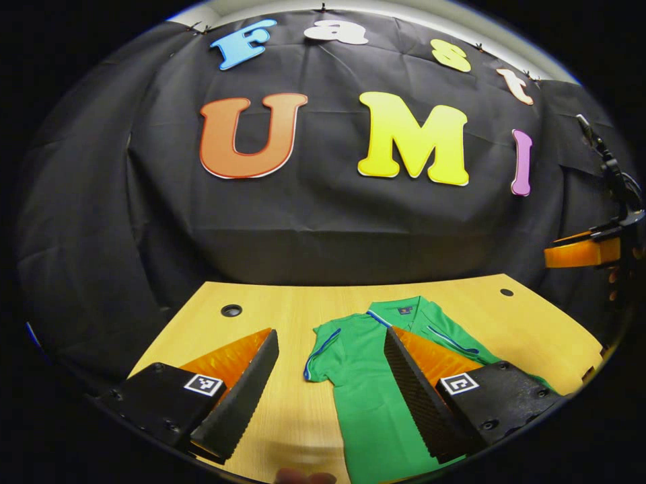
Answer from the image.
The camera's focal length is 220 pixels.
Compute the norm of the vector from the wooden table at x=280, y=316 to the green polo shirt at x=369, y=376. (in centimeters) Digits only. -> 24.1
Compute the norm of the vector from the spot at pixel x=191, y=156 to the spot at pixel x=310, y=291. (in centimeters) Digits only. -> 54.1
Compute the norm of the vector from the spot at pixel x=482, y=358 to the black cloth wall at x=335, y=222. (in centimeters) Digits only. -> 47.9
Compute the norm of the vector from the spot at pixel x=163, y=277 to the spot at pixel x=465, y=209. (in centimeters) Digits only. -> 98.5
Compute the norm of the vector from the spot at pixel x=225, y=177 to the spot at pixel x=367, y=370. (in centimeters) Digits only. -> 58.1
